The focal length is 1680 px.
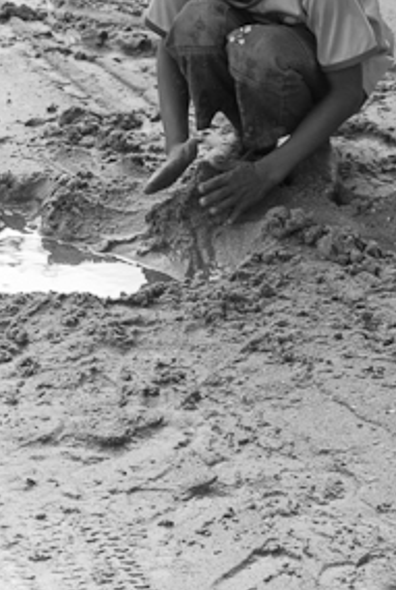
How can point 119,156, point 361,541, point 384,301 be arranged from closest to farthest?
1. point 361,541
2. point 384,301
3. point 119,156

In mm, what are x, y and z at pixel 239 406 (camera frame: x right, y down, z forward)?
(88, 236, 3553)

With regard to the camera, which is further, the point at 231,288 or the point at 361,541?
the point at 231,288

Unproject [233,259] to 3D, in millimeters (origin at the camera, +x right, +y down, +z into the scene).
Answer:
(86, -86, 4152)

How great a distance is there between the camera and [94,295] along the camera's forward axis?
4.03 metres

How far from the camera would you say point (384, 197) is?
169 inches

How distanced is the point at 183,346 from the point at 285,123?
2.45 feet

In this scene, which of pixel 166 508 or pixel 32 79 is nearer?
pixel 166 508

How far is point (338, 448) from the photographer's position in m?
3.40

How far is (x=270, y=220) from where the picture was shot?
4.13 meters

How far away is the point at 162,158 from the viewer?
4.63m

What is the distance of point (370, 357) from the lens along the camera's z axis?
12.2 ft

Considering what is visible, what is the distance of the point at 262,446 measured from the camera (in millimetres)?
3411

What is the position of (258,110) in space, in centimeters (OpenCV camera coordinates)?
(15, -46, 423)

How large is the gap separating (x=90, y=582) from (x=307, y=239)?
53.7 inches

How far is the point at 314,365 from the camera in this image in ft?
12.1

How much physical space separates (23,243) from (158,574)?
1.48 m

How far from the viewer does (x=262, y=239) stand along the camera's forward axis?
4135 millimetres

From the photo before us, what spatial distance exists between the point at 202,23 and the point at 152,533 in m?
1.53

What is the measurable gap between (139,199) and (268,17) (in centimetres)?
58

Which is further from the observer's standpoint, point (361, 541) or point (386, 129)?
point (386, 129)

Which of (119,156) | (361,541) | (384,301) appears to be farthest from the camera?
(119,156)

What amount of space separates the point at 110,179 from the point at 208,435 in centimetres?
126
